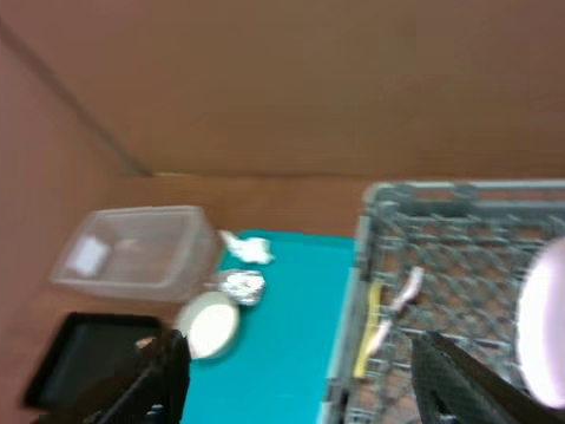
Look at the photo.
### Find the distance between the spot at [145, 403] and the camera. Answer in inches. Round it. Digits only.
3

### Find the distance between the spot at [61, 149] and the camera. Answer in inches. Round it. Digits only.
41

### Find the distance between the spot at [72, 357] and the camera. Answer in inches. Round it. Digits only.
32

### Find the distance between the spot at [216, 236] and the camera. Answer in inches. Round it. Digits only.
34

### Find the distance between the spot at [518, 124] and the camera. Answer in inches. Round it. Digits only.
23

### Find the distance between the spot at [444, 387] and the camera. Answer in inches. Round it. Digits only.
3

